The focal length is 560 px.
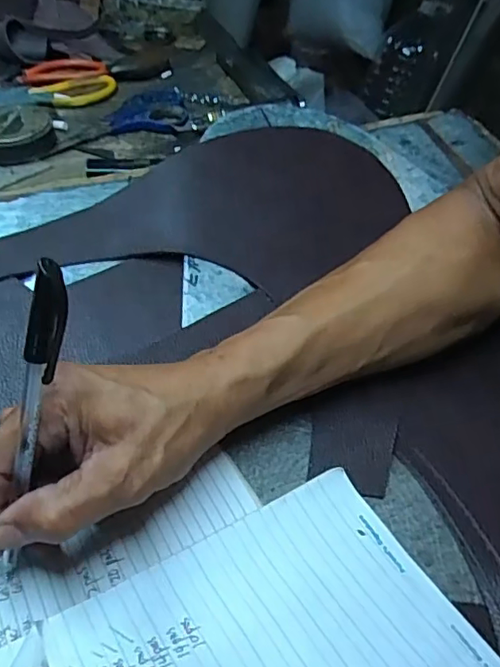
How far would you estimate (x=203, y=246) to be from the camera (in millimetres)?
416

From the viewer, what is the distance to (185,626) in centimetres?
24.2

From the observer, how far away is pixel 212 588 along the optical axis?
0.846 feet

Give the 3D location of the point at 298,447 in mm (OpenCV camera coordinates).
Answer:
(28, 66, 329)

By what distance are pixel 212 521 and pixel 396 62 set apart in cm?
173.3

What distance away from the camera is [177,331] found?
370mm

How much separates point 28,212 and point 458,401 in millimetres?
344

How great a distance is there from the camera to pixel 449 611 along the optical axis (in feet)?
0.881

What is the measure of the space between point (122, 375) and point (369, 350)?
0.142 metres

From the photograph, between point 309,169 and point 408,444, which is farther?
point 309,169

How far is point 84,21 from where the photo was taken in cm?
75.6

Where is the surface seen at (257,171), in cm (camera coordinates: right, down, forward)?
(0.6, -13.2, 45.9)

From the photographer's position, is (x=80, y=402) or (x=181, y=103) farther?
(x=181, y=103)

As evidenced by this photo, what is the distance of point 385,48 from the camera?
5.535 feet

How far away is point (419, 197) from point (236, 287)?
186mm

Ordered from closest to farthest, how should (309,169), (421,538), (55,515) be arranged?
(55,515) → (421,538) → (309,169)

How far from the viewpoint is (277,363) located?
0.292m

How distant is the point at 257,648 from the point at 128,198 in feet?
1.106

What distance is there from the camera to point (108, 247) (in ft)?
1.372

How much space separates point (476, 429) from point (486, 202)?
13.7 cm

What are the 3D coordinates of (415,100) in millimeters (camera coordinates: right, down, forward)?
(506, -714, 1750)

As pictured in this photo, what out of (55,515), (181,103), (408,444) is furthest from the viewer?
(181,103)

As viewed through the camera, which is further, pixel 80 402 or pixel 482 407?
pixel 482 407
